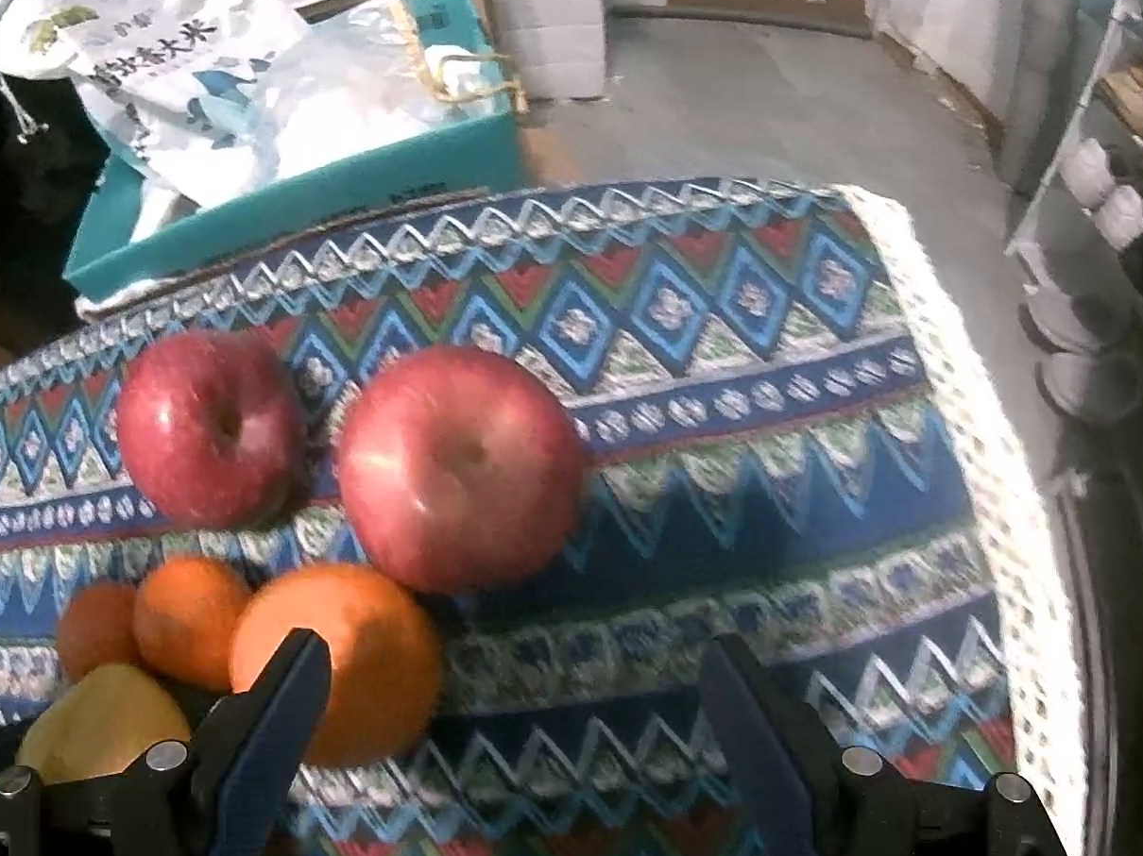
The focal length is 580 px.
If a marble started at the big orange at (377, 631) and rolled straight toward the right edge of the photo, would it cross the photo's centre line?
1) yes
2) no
1
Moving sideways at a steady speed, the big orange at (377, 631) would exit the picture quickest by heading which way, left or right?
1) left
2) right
1
